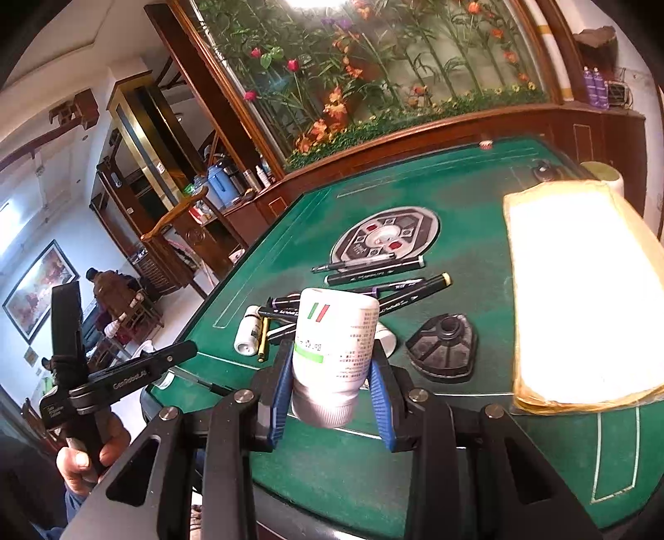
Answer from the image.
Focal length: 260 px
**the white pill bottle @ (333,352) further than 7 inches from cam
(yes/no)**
no

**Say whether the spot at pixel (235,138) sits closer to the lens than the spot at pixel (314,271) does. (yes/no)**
no

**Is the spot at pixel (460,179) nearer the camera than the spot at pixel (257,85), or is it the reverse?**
spot at pixel (460,179)

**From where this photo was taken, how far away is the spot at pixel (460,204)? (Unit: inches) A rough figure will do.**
15

